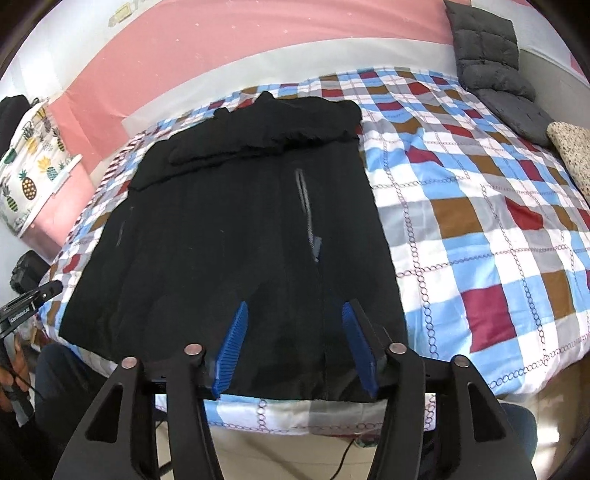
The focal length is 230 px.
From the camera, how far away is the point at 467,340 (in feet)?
0.502

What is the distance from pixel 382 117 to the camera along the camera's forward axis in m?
0.456

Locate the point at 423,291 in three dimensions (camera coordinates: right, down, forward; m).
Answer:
(0.133, 0.043, 0.202)

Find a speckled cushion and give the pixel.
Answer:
[572,148]

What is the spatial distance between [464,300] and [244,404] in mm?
235

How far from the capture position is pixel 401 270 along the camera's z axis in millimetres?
226

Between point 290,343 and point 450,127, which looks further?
point 450,127

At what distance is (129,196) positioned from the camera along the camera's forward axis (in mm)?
401

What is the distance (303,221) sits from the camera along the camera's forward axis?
243 mm

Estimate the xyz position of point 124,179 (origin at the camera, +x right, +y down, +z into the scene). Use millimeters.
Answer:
(-553, -226, 568)

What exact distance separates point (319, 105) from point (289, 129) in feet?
0.314

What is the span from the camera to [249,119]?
0.378 metres

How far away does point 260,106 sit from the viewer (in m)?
0.394

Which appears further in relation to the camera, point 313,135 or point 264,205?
point 313,135

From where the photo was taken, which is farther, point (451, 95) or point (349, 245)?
point (451, 95)

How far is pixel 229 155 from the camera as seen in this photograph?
38.0cm

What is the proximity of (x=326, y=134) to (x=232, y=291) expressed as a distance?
0.288m

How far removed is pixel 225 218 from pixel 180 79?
898mm
